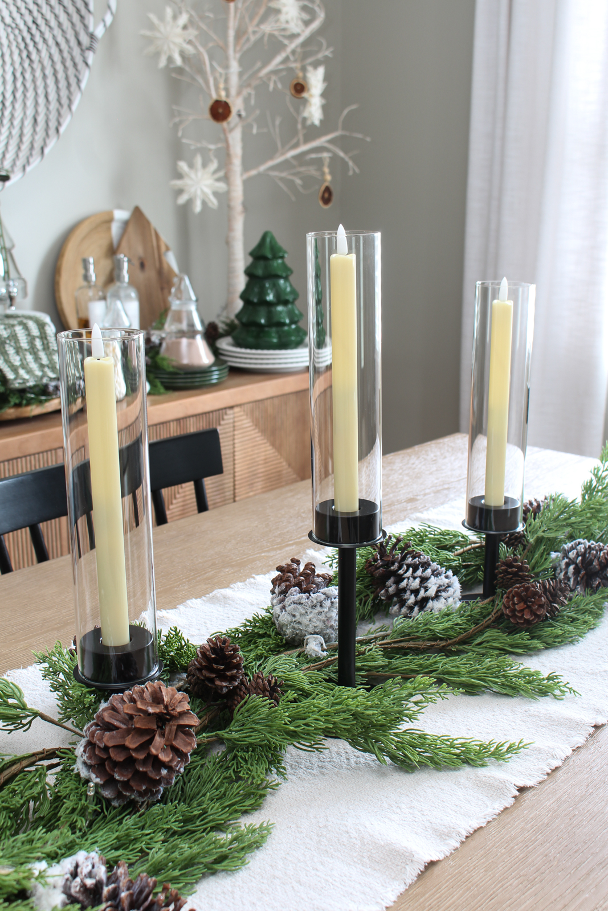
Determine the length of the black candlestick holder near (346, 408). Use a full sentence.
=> The estimated length of the black candlestick holder near (346, 408) is 39.7 centimeters.
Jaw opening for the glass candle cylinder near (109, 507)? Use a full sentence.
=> The real-world width of the glass candle cylinder near (109, 507) is close to 6.5 centimeters.
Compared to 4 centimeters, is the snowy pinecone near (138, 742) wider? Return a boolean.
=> true
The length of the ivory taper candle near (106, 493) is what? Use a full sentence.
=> In real life, the ivory taper candle near (106, 493) is about 25.9 centimeters long.
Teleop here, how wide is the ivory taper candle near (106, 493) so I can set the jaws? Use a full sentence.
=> The real-world width of the ivory taper candle near (106, 493) is close to 2.0 centimeters.
